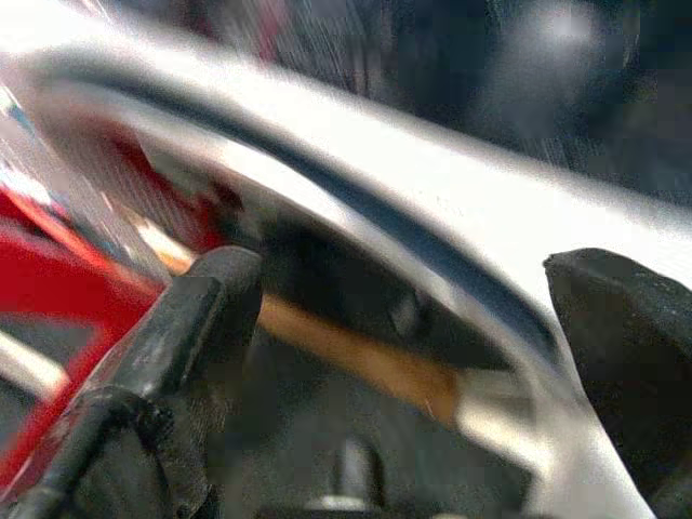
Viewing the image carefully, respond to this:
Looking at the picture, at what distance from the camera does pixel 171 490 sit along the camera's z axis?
0.06 metres

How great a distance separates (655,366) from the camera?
68 millimetres

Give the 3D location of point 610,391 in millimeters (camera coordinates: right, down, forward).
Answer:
(50, 26, 82)

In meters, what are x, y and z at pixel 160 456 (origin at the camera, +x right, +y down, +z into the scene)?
(-0.025, 0.027, 0.058)

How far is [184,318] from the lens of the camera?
0.06 m

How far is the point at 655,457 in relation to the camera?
2.81 inches

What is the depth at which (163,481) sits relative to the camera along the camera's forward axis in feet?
0.20

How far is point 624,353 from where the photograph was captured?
0.252 ft

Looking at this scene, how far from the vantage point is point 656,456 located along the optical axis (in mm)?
71

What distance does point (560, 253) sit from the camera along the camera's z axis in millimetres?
98

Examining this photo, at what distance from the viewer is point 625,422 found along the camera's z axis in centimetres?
7.8

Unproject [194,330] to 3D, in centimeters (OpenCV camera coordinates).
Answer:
(-2.2, 1.1, 6.4)
